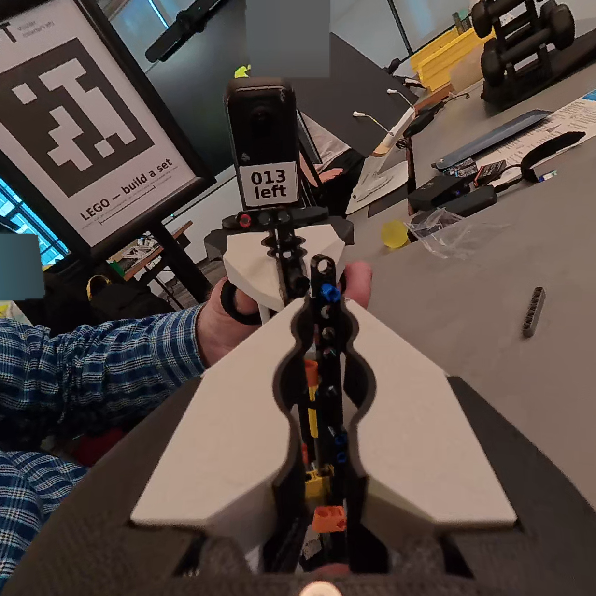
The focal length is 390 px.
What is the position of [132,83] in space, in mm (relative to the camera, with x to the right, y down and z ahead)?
(-240, -308, 633)

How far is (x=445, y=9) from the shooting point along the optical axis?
4.22m

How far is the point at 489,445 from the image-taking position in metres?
0.07

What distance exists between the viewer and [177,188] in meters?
0.67

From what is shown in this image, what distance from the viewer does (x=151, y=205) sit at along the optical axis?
2.141 feet

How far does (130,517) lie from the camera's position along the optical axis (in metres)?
0.06

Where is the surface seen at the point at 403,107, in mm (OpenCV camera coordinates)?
(266, -459, 1000)

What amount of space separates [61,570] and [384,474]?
52 millimetres

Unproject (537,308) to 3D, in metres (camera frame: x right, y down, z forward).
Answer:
(0.196, 0.011, 0.304)

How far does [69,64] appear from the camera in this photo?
1.954 ft

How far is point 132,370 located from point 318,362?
0.972ft

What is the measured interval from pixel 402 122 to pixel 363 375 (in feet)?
3.10

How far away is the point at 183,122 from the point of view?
12.525 ft

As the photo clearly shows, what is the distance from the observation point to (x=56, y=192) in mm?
592

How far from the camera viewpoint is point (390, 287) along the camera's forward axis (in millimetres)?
498
